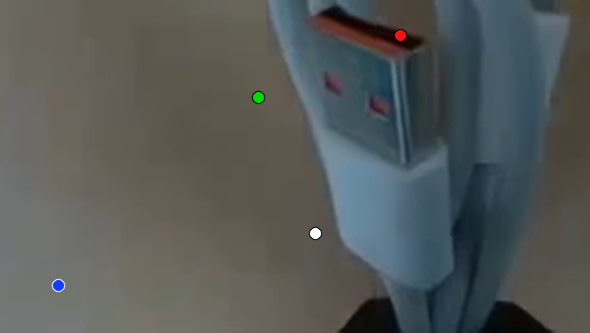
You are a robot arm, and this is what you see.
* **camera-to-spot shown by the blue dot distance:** 6 in
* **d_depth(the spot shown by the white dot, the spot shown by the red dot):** 2 in
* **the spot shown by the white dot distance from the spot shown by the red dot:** 2 in
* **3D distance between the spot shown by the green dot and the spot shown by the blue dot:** 2 in
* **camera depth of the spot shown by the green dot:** 5 in
